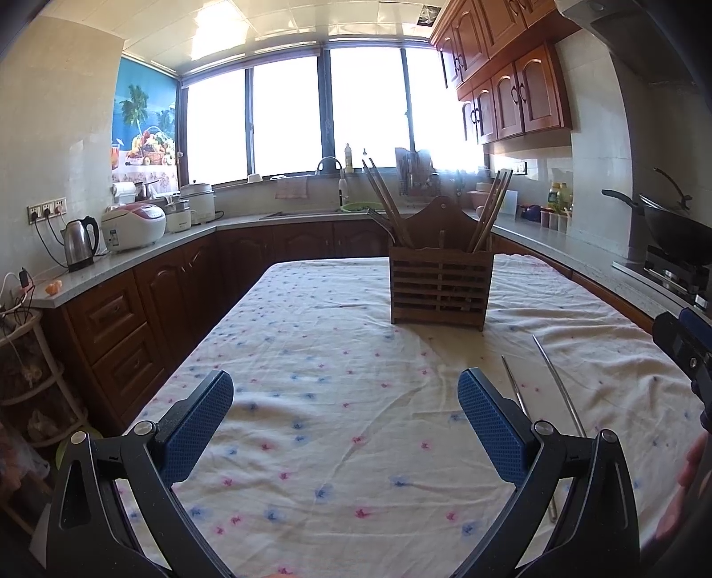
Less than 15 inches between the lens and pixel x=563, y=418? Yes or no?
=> yes
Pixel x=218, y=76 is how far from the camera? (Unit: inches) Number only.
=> 67.6
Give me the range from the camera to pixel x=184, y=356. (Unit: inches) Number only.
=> 46.0
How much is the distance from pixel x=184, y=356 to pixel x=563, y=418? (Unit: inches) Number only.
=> 55.6
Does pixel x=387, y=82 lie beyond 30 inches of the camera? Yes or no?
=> yes
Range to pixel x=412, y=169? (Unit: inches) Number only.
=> 64.4
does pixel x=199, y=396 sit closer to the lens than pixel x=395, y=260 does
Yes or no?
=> yes
